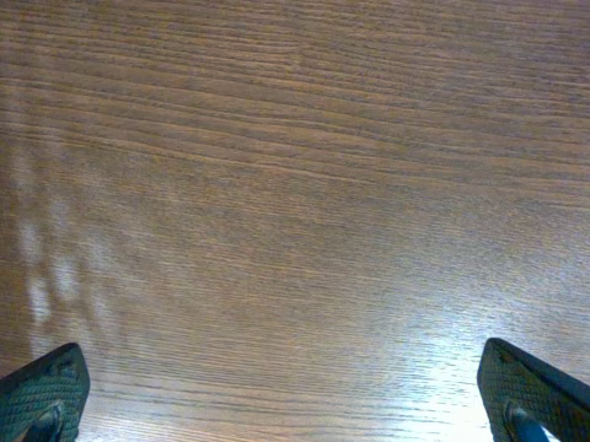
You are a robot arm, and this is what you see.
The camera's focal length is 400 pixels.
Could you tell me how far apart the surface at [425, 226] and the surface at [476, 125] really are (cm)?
5.5cm or so.
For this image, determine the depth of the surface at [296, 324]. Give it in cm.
Roughly 23.2cm from the viewpoint.
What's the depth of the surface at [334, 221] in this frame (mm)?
Depth: 214mm.
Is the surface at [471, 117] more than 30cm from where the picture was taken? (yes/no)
No
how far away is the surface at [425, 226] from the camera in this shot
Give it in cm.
21.1cm from the camera.
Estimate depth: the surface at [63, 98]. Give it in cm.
Depth: 20.6cm.
